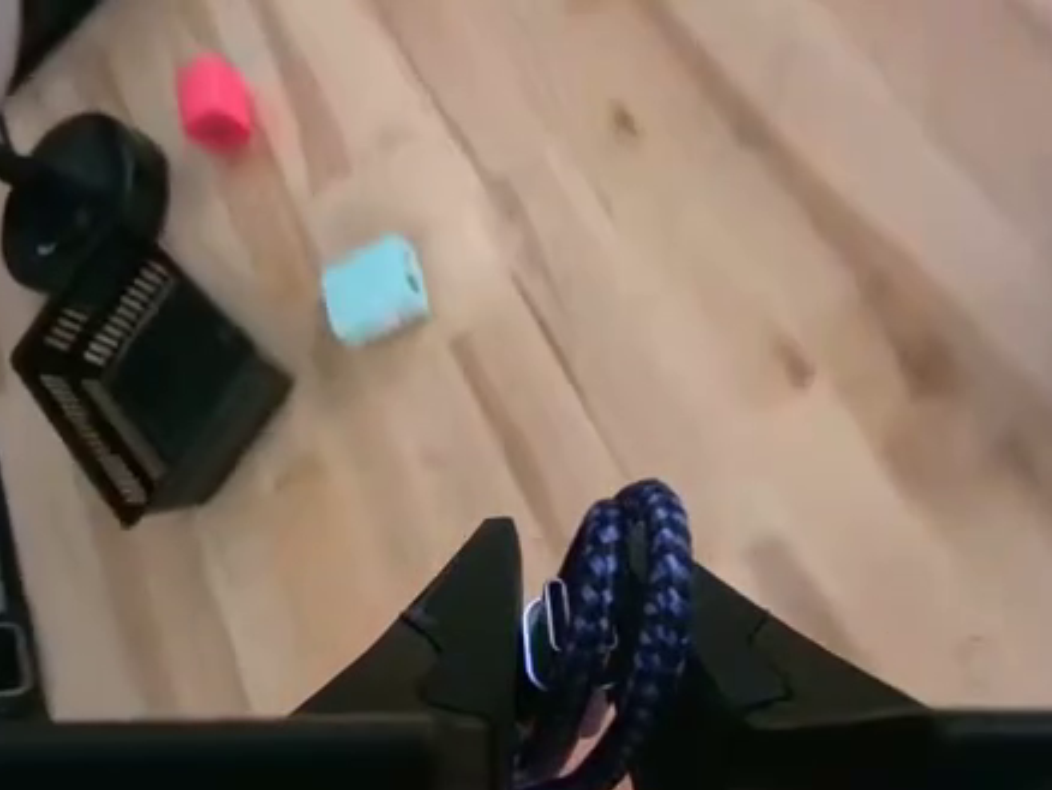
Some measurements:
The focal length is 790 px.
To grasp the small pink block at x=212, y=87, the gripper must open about 4.0 centimetres.
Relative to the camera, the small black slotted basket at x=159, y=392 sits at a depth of 45.6 centimetres.
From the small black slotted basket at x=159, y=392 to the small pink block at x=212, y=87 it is 17.8 centimetres.
